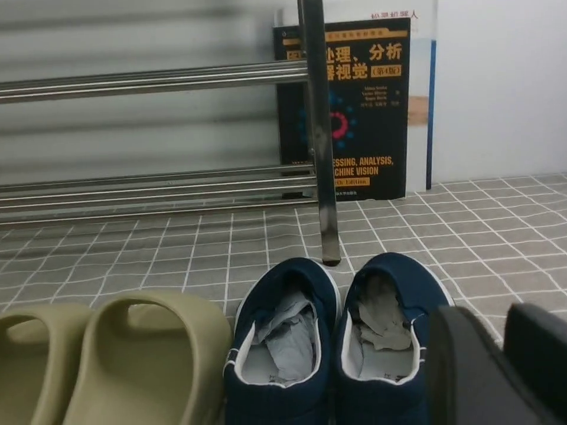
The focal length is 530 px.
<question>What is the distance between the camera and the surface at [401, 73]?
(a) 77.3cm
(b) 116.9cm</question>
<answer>a</answer>
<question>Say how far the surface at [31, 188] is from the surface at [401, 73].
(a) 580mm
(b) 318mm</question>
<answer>a</answer>
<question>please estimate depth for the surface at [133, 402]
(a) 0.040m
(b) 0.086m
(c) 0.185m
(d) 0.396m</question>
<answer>d</answer>
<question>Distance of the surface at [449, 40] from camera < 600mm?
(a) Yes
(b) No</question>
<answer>b</answer>
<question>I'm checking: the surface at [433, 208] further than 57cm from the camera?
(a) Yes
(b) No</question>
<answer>a</answer>
